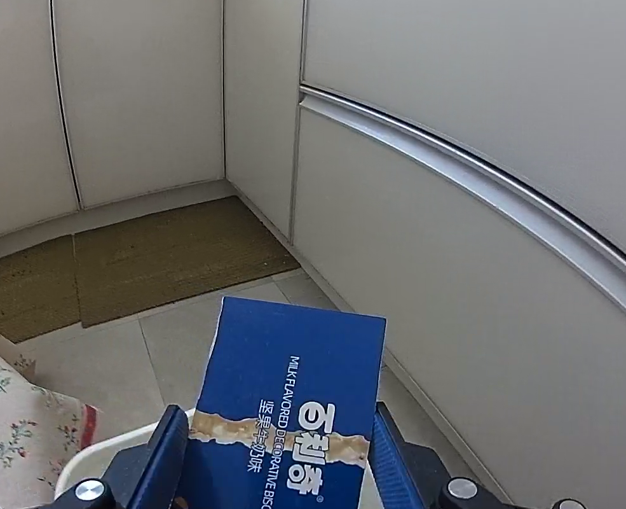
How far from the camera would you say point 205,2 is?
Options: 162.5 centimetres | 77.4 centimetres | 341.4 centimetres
77.4 centimetres
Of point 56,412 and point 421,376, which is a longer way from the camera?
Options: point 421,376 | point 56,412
point 421,376
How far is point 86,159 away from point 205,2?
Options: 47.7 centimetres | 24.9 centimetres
47.7 centimetres
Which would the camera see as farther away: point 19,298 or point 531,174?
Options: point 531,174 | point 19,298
point 19,298
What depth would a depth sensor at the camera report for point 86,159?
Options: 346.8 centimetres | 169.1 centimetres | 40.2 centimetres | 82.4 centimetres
82.4 centimetres
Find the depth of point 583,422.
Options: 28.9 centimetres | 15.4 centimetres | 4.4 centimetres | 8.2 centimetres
28.9 centimetres
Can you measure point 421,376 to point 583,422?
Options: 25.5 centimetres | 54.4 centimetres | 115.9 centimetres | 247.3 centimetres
25.5 centimetres
